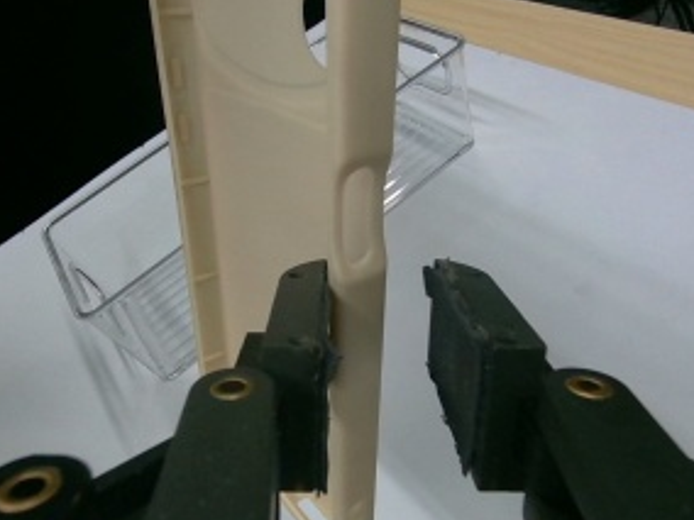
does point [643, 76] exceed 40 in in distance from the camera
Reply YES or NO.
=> NO
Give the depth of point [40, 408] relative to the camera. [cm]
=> about 32 cm
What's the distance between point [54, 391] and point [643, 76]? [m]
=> about 0.45 m
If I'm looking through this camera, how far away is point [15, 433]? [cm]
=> about 31 cm
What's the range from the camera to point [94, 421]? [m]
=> about 0.30 m
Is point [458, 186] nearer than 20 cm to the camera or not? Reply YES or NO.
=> NO
